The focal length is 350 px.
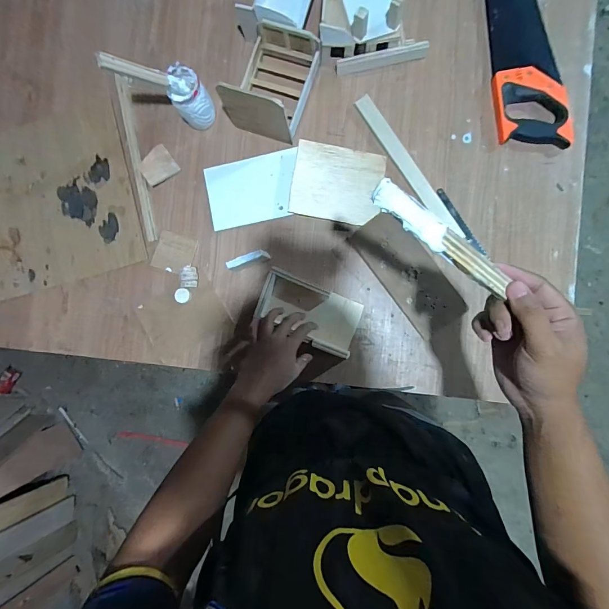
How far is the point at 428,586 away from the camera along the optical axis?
8.32 inches

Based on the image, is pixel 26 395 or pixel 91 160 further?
pixel 26 395

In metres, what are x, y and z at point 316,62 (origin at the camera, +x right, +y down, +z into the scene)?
(0.022, -0.434, 0.620)

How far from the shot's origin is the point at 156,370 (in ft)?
4.695

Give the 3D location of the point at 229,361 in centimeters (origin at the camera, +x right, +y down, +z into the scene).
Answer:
(-14.1, 10.7, 65.6)

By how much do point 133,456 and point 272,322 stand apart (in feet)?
4.064

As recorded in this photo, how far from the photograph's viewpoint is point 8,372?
138.7 centimetres

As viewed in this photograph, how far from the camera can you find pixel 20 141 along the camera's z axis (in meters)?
0.698

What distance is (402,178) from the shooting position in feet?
2.073

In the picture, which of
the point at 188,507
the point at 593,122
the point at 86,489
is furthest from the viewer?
the point at 86,489

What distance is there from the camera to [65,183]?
0.689 m

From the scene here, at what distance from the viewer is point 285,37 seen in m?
0.612

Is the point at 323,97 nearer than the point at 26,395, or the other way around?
the point at 323,97

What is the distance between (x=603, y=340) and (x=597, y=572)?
4.365ft

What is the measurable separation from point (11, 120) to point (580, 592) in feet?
3.631

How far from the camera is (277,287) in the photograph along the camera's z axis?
644mm

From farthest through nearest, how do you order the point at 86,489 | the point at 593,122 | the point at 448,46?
the point at 86,489, the point at 593,122, the point at 448,46

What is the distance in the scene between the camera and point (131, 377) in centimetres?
140.8

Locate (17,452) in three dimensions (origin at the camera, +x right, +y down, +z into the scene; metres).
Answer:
(-1.018, 0.527, 1.230)

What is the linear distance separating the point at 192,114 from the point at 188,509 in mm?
606

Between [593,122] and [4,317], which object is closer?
[4,317]

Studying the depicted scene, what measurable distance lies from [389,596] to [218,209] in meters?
0.609

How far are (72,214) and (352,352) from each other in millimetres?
608
